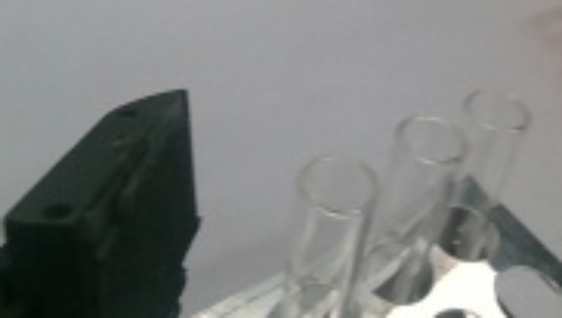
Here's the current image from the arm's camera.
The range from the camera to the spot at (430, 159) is 13.9 cm.
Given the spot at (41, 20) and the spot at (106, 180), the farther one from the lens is the spot at (41, 20).
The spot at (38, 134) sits 27.0 cm from the camera.
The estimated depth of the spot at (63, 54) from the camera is 30.1 cm.
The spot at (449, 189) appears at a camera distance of 13.8 cm.
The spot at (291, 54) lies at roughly 32.3 cm from the camera.
